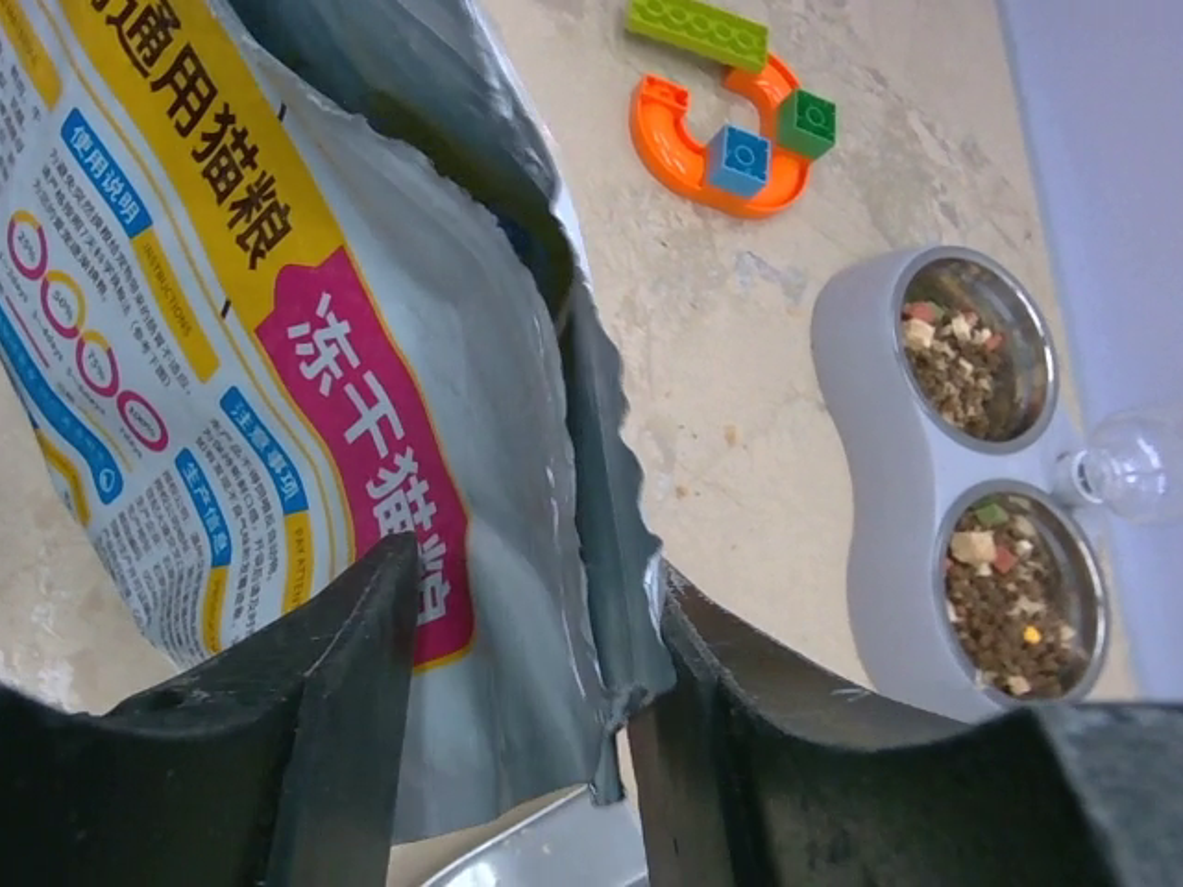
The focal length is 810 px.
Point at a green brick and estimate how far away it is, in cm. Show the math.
Position in the image: (808, 115)
Endpoints: (806, 91), (806, 156)
Size in the image = 156 - 91 = 65 px
True size ~ 4.2 cm
Distance = focal length * true size / size in the image = 810 * 4.2 / 65 = 52.3 cm
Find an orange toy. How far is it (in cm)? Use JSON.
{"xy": [671, 152], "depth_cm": 49.3}
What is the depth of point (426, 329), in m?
0.139
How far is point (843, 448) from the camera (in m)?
0.501
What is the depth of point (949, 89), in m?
0.618
